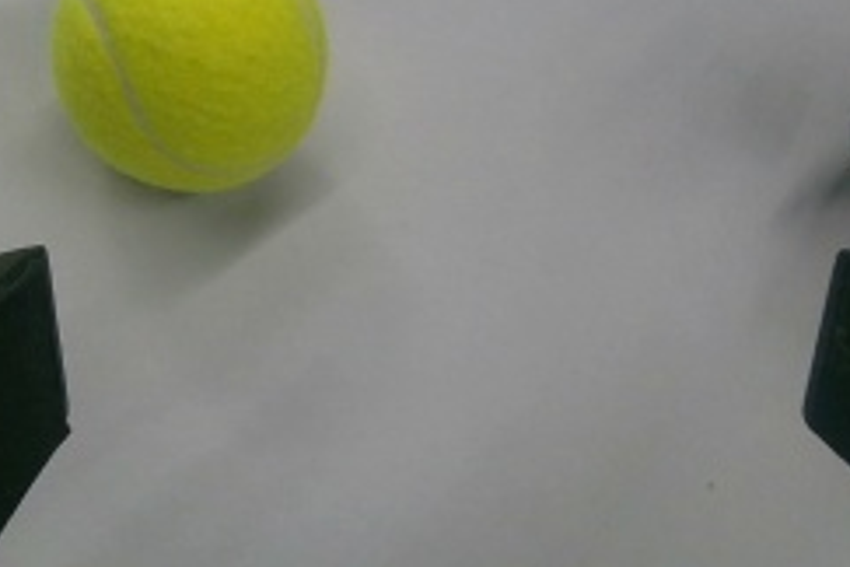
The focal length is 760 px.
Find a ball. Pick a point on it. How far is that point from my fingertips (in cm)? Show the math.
Where the fingertips would meet: at (421, 276), depth ≈ 11.2 cm
Ball: at (190, 50), depth ≈ 16.1 cm
Forward = object depth − fingertip depth = 16.1 − 11.2 = 4.9 cm
Right of the fingertips ≈ -4.4 cm
Down from the fingertips ≈ -4.7 cm
Total distance = √(forward² + right² + down²) = √(4.9² + (-4.4)² + (-4.7)²) = 8.1 cm
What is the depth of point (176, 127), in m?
0.168
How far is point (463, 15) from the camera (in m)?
0.276
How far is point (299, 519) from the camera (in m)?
0.182
